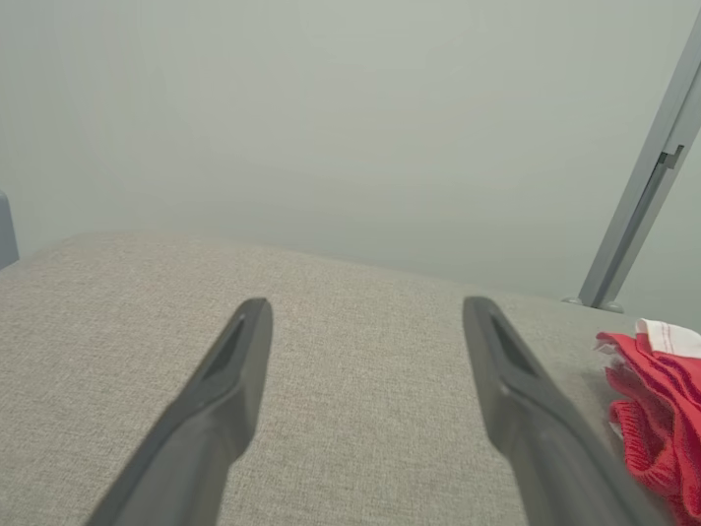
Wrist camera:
### Which of pixel x=299, y=346 and pixel x=184, y=272 is at the greater distance from the camera?
Options: pixel x=184, y=272 | pixel x=299, y=346
pixel x=184, y=272

### From the camera, how far is pixel x=94, y=201?
Options: 0.372 meters | 0.785 meters | 1.658 meters | 0.176 meters
0.785 meters

### Pixel x=93, y=238 from pixel x=632, y=374, distance?
Options: 0.463 meters | 0.213 meters | 1.003 meters | 2.176 meters
0.463 meters

